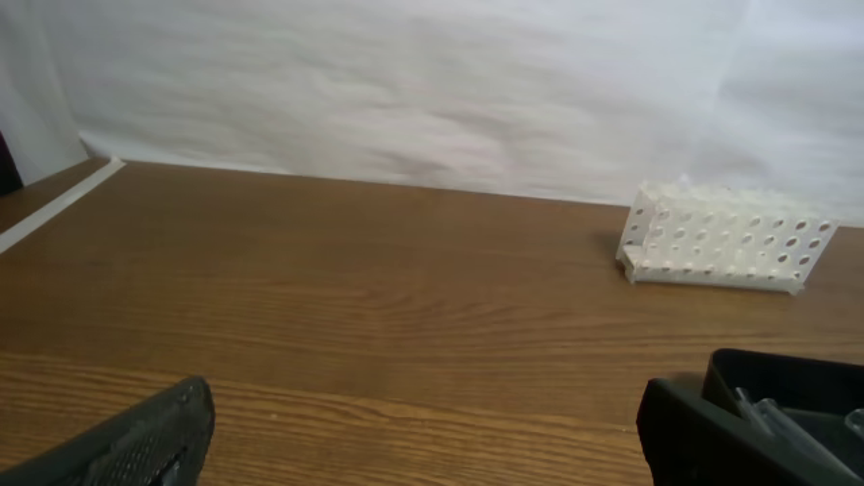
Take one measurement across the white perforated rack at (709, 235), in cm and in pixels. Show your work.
Physical size ≈ 9.9 cm
Edge pixels: (723, 284), (730, 190)
Apparent size = √((730 - 723)² + (284 - 190)²) = 94 px
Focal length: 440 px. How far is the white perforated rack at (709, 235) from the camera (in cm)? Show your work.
Distance = focal length · physical size / apparent size = 440 · 9.9 / 94 = 46.3 cm
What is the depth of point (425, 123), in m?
0.594
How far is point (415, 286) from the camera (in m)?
0.430
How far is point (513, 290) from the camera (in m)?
0.433
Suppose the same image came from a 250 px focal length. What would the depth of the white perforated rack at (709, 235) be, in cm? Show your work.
Distance = focal length · physical size / apparent size = 250 · 9.9 / 94 = 26.3 cm
